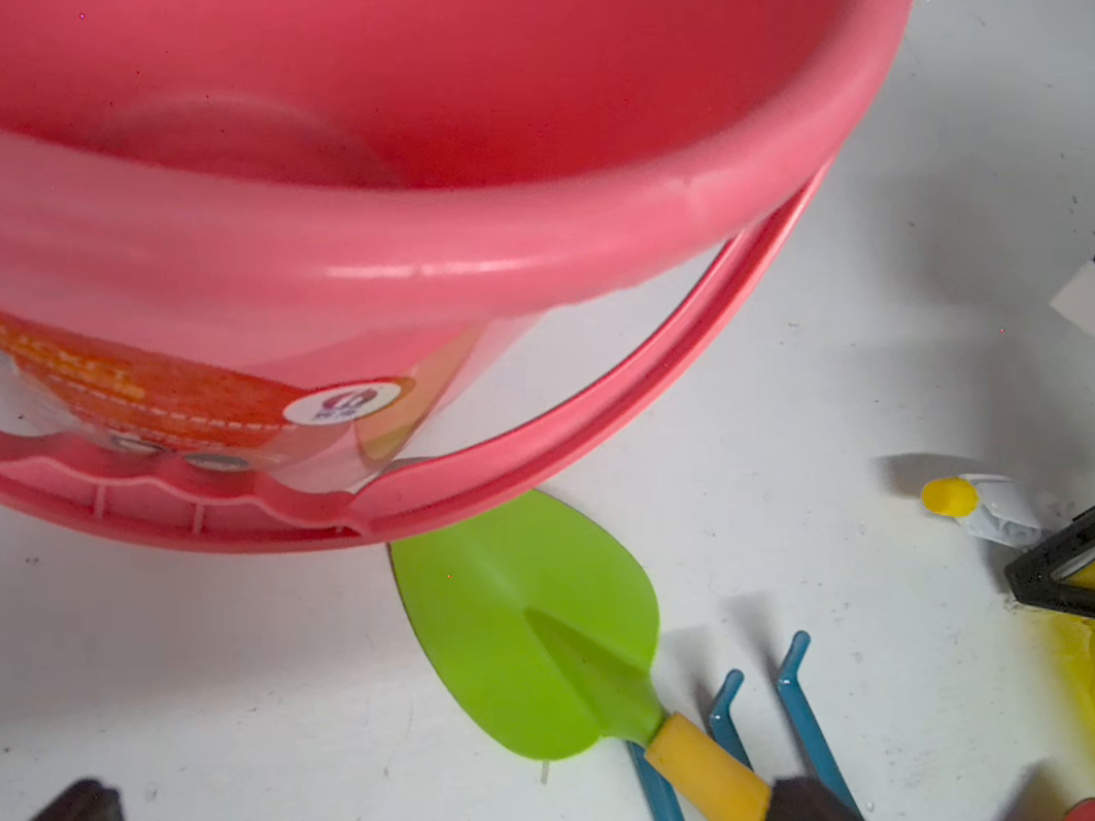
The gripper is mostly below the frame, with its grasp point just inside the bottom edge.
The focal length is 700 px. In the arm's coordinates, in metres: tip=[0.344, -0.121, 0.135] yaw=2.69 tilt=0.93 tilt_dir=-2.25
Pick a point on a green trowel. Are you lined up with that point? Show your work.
Green trowel: at (527, 628)
Where the gripper would land if lowered vertically: (326, 777)
Offset right in the image ~ 0.063 m
Offset up in the image ~ 0.042 m
Image right, in the arm's axes = (cos(yaw), sin(yaw)) = (cos(2.69), sin(2.69)) = (-0.900, 0.436)
Image up, in the arm's axes = (-sin(yaw), cos(yaw)) = (-0.436, -0.900)
Move = offset right * image right + offset up * image up = 0.063 * (-0.900, 0.436) + 0.042 * (-0.436, -0.900) = (-0.075, -0.010) m
New position = tip + move = (0.344, -0.121) + (-0.075, -0.010) = (0.269, -0.131) m
Distance to move = sqrt((-0.075)**2 + (-0.010)**2) = 0.076 m
Lined up (within 0.02 m)? 0.076 >= 0.02, so no
